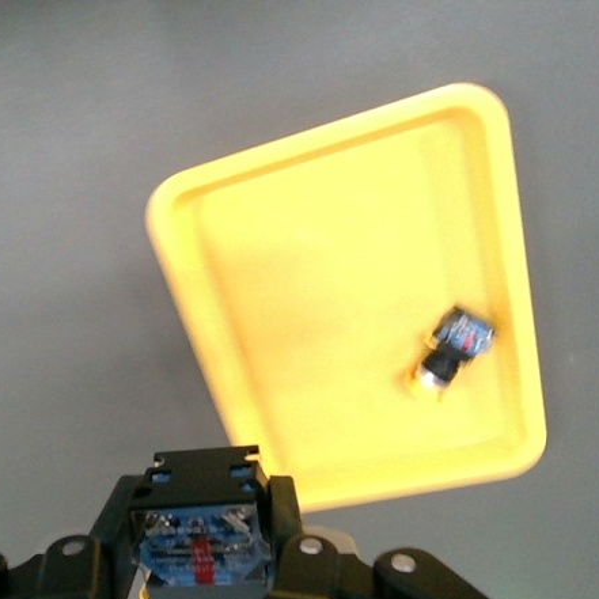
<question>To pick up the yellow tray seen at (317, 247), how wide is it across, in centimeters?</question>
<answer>around 27.0 cm</answer>
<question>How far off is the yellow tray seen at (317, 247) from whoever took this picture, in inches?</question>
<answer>around 17.0 in</answer>
